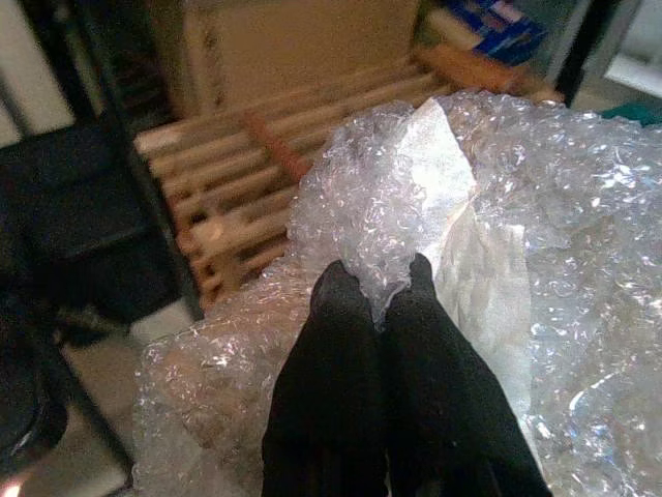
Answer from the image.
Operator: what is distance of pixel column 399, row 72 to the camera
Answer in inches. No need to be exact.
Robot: Somewhere near 27 in.
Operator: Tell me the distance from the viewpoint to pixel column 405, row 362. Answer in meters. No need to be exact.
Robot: 0.07 m or so.
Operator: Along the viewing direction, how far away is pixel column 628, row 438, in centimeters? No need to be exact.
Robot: I'd estimate 9 cm.
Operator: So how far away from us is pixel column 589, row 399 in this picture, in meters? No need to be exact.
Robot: The camera is 0.09 m from pixel column 589, row 399.
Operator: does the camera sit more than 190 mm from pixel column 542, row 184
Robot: Nope
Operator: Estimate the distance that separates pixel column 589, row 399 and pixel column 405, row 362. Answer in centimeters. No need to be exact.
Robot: Close to 6 cm.
